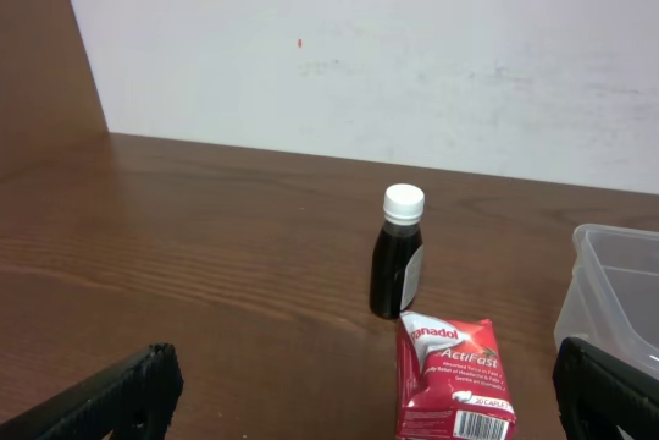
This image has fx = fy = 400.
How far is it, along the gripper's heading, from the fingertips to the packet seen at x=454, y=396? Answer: 9.6 centimetres more.
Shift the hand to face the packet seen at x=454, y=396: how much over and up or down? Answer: Roughly 5.9 centimetres to the right and 12.7 centimetres down.
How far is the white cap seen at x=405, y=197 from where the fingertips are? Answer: approx 20.9 centimetres
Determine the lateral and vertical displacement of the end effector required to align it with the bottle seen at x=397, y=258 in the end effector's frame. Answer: In the gripper's frame, pointing the fingers straight at the bottle seen at x=397, y=258 calls for a shift of 3.1 centimetres to the right and 9.1 centimetres down.
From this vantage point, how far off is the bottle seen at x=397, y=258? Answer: It's roughly 31.1 centimetres from the lens.
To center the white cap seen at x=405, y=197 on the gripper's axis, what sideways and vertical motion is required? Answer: The alignment correction needed for the white cap seen at x=405, y=197 in the end effector's frame is 3.6 centimetres to the right and 4.2 centimetres down.
